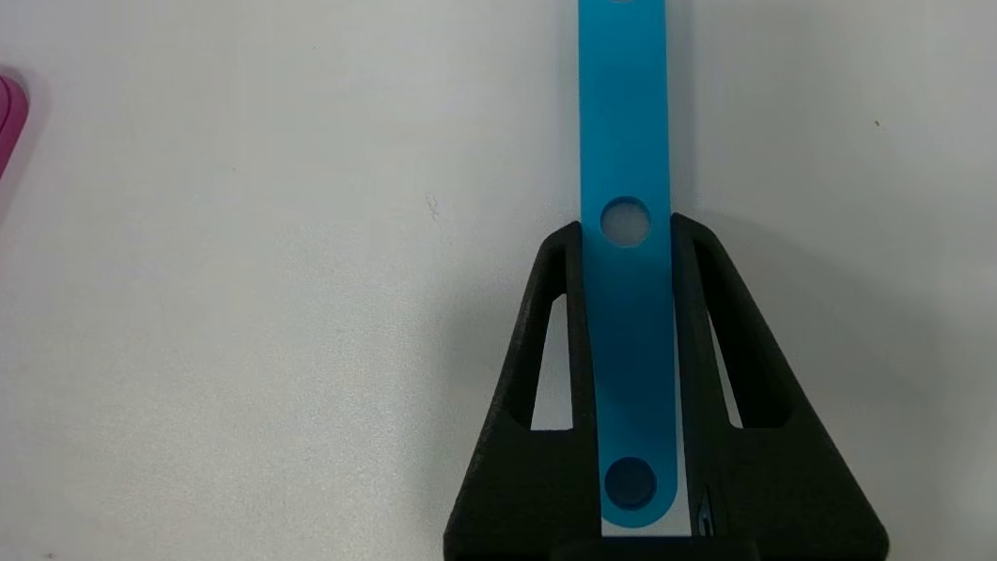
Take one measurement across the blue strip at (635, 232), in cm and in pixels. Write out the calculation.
Actual size ≈ 1.7 cm
Edge pixels: (583, 234), (669, 232)
Size in pixels = √((669 − 583)² + (234 − 232)²) = 86 px
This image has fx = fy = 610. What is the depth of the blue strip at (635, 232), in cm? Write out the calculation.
Distance from the camera = focal length × actual size ÷ size in pixels = 610 × 1.7 ÷ 86 = 12.1 cm
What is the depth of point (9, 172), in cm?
13.8
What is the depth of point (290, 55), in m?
0.14
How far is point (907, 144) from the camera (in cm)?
12.7
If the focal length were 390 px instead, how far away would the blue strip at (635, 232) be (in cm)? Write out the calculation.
Distance from the camera = focal length × actual size ÷ size in pixels = 390 × 1.7 ÷ 86 = 7.7 cm
